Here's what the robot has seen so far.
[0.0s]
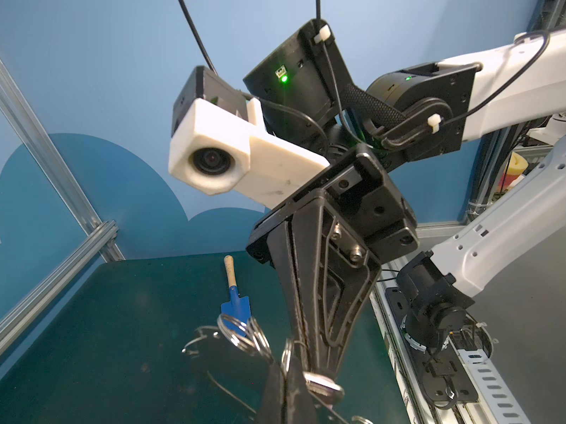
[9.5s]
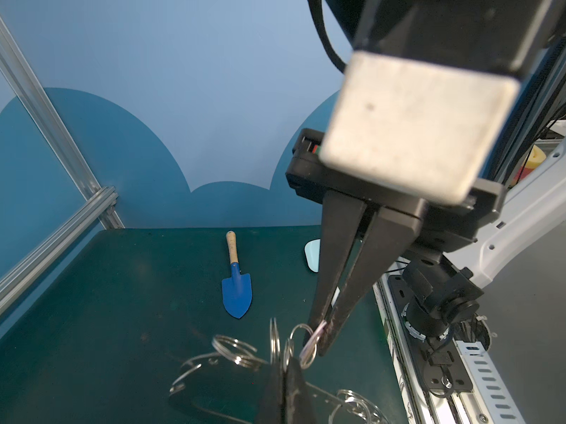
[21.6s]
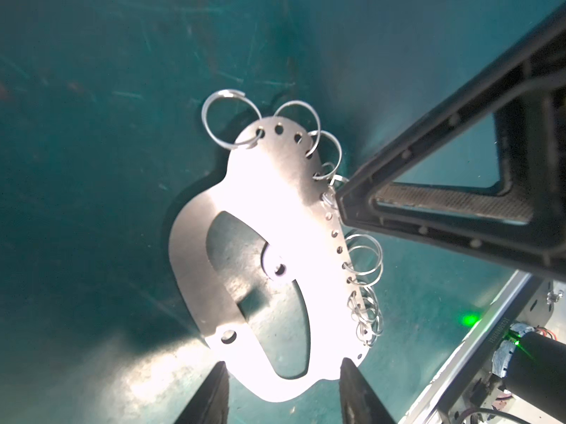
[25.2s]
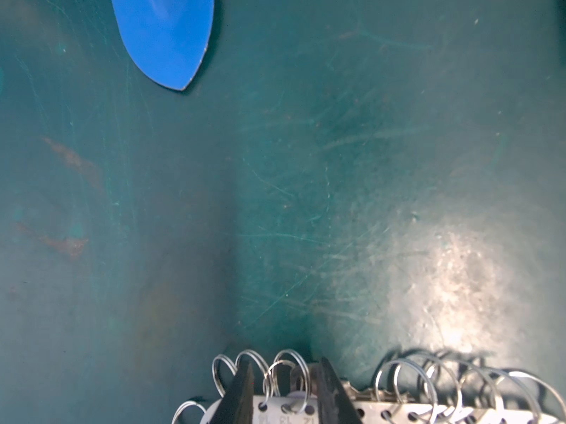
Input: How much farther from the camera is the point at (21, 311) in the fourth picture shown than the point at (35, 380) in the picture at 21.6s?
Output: 5.6cm
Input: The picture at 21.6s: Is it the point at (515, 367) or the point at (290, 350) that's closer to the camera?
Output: the point at (290, 350)
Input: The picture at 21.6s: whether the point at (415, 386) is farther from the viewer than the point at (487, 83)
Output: yes
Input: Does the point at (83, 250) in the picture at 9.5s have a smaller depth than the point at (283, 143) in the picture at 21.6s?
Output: no
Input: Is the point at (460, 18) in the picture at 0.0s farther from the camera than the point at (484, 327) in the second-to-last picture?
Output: yes
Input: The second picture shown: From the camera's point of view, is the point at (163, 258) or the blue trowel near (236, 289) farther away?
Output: the point at (163, 258)
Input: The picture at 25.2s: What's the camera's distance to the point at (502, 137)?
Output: about 9.9cm
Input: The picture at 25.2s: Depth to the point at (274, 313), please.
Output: about 10.7cm
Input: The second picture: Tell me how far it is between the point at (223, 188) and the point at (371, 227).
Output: about 54.6cm
